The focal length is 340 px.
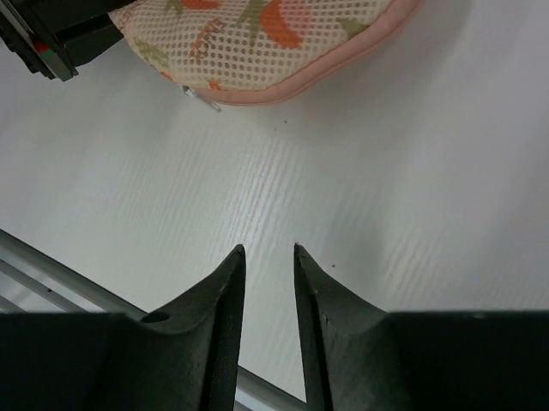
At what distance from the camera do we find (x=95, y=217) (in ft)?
0.87

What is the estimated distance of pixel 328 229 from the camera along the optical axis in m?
0.21

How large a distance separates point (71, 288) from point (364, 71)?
10.87 inches

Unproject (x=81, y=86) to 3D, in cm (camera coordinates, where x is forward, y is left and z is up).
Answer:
(26.7, 15.4, 9.6)

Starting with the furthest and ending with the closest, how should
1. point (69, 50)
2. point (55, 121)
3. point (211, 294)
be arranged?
point (55, 121) → point (69, 50) → point (211, 294)

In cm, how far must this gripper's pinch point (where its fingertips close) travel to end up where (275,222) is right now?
7.4

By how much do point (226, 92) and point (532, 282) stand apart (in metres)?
0.19

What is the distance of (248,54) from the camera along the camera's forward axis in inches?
5.91

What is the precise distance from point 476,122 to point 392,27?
7.7 cm

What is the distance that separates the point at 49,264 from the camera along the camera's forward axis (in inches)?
11.01

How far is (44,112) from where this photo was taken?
0.28 m

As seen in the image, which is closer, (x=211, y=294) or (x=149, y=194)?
(x=211, y=294)

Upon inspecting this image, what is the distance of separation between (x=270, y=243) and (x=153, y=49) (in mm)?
132

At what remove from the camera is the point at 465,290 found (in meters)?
0.19

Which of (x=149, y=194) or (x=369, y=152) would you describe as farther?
(x=149, y=194)

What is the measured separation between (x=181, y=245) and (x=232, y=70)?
0.446 ft

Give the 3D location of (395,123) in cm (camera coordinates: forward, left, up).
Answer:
(20.0, -7.3, 4.9)

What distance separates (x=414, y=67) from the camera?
19.6 cm

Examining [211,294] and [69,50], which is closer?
[211,294]

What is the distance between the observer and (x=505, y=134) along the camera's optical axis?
18.3cm

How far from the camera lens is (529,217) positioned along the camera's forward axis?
0.18 meters

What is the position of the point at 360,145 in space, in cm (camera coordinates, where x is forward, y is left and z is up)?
(20.5, -5.4, 3.7)

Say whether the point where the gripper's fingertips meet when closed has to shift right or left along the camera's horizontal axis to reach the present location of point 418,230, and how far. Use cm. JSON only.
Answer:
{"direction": "right", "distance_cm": 8.7}

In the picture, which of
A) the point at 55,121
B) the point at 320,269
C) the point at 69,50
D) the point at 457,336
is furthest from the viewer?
the point at 55,121

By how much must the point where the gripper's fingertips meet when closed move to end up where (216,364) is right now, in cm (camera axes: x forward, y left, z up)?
(-7.7, 1.0, -1.3)

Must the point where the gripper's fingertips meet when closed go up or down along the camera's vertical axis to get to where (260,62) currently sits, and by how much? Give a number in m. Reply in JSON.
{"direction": "up", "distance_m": 0.085}

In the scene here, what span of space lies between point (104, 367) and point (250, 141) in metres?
0.20
